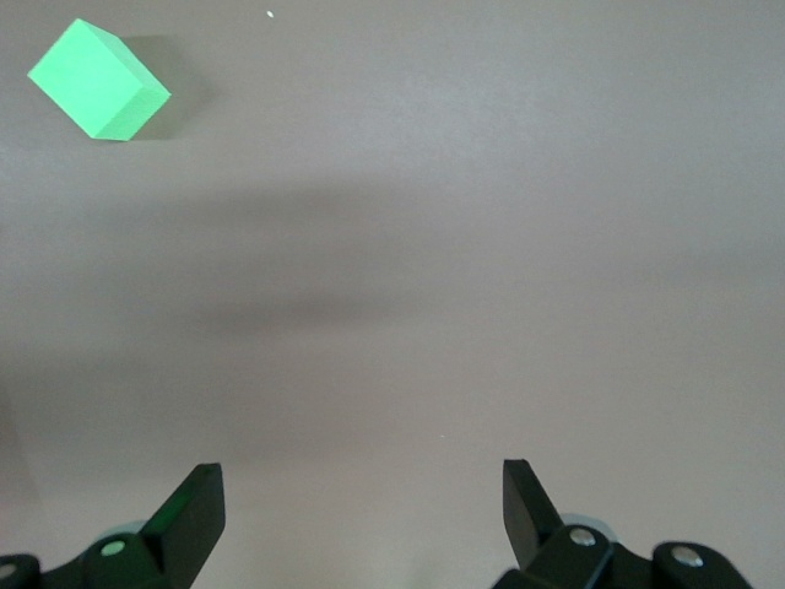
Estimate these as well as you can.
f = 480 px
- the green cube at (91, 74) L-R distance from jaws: left: 22.1 cm
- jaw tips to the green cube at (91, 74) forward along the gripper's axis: 22.5 cm
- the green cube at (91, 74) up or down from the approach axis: up
